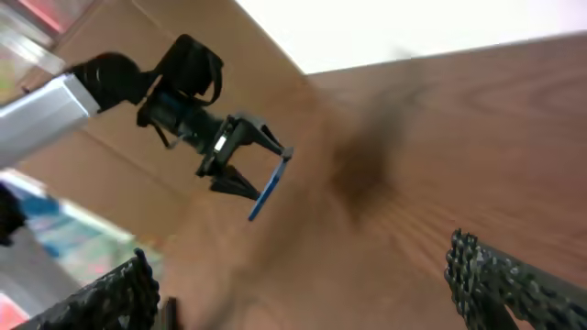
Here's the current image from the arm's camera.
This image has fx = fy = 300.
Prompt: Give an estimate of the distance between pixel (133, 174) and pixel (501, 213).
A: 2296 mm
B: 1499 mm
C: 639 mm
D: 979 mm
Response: D

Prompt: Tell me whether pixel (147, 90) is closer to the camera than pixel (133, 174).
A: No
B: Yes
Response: B

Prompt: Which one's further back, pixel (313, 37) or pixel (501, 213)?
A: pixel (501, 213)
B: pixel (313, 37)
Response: B

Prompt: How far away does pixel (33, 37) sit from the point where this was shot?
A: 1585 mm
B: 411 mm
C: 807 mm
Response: C

